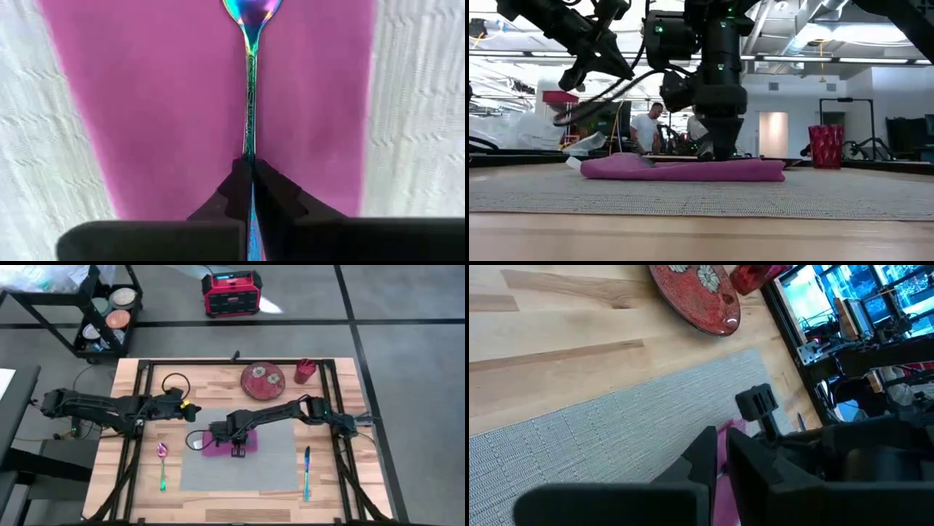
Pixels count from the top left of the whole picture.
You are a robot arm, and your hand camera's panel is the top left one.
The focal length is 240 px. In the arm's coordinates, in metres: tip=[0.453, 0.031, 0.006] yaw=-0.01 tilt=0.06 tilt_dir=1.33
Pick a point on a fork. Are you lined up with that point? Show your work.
Fork: at (250, 109)
Spot straight below the gripper: (252, 165)
Offset right in the image ≈ -0.002 m
Offset up in the image ≈ 0.028 m
Image right, in the arm's axes = (cos(yaw), sin(yaw)) = (cos(-0.01), sin(-0.01)) = (1.000, -0.010)
Image up, in the arm's axes = (-sin(yaw), cos(yaw)) = (0.010, 1.000)
Move = offset right * image right + offset up * image up = -0.002 * (1.000, -0.010) + 0.028 * (0.010, 1.000) = (-0.002, 0.028) m
Goal = tip + move = (0.453, 0.031) + (-0.002, 0.028) = (0.451, 0.059) m
Distance to move = sqrt((-0.002)^2 + 0.028^2) = 0.028 m
Lined up (within 0.02 m)? 0.028 >= 0.02, so no
